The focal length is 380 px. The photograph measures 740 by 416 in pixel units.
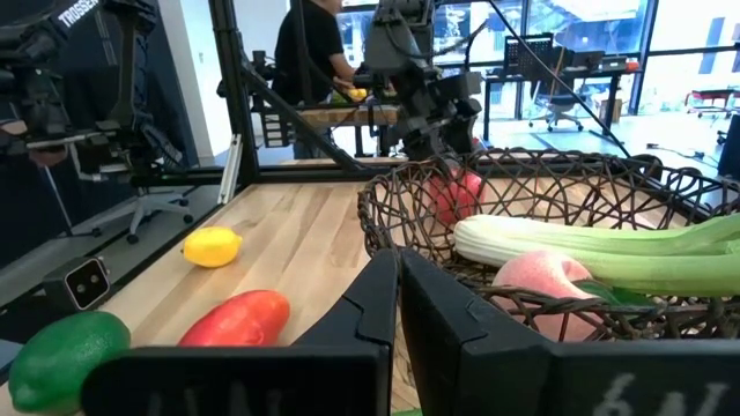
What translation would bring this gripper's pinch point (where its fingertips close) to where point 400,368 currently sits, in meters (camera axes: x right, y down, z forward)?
(0.014, 0.108, 0.189)

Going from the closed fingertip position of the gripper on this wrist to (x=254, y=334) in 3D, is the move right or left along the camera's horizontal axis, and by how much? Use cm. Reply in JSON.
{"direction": "left", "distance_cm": 9.9}

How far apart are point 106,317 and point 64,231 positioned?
320.5cm

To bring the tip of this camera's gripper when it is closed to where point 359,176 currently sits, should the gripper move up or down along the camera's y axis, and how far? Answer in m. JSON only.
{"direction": "up", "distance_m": 0.085}

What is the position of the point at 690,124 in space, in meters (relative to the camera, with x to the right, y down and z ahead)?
(3.450, -0.910, 3.997)

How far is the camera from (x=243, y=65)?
71.3cm

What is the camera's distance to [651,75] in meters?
4.022

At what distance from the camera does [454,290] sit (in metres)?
0.078

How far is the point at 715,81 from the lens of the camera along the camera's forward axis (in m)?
3.829

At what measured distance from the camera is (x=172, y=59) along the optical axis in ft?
12.001

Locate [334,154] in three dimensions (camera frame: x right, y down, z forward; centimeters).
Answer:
(-6.9, -11.0, 75.6)

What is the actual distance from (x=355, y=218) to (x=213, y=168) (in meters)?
0.413

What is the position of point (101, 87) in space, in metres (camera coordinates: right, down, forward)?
(-1.750, -0.795, 2.434)

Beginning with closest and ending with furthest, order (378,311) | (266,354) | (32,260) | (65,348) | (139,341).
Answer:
(266,354)
(378,311)
(65,348)
(139,341)
(32,260)

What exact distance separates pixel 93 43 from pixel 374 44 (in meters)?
3.321

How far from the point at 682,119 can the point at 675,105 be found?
0.556 feet

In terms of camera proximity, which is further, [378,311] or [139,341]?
[139,341]

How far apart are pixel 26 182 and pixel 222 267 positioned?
2.983 m

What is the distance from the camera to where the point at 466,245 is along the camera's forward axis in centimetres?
32.4

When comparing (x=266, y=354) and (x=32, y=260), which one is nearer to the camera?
(x=266, y=354)

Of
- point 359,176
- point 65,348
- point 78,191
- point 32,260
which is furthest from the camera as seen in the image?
point 78,191

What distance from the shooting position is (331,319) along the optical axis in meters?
0.066

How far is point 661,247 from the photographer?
0.806ft

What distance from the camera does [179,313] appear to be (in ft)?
1.287

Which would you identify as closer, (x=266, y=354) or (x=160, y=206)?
(x=266, y=354)

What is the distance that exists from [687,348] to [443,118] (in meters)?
0.505

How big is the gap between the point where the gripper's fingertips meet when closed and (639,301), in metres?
0.217
